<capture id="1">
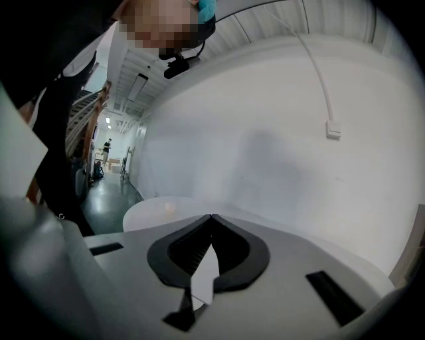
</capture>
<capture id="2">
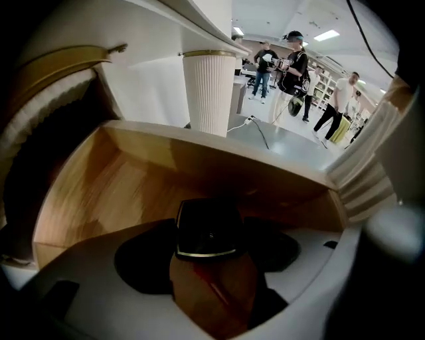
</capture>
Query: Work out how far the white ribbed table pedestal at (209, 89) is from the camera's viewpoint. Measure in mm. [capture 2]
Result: 432 millimetres
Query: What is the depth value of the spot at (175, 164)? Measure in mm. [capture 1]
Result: 1139 millimetres
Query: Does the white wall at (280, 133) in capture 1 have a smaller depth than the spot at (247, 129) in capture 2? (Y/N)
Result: Y
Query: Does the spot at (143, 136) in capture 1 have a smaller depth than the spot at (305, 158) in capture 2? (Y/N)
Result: N
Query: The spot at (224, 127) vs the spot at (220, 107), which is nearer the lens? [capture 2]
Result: The spot at (220, 107)
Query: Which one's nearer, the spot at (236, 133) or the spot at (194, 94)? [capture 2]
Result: The spot at (194, 94)
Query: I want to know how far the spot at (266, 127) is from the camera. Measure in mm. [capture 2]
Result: 1043 millimetres
